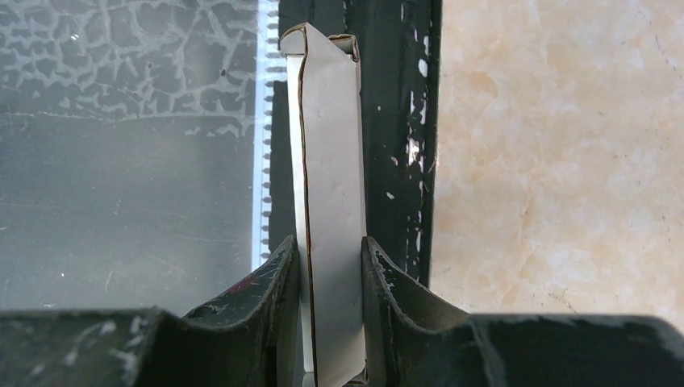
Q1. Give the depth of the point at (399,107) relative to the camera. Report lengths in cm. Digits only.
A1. 25.4

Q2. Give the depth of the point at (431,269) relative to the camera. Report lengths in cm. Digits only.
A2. 25.6

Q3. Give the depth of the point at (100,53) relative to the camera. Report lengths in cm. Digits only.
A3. 28.3

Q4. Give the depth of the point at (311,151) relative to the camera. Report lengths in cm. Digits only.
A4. 12.4

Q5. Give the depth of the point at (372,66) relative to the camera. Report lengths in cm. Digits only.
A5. 25.5

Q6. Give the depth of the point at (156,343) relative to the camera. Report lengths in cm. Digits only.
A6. 3.2

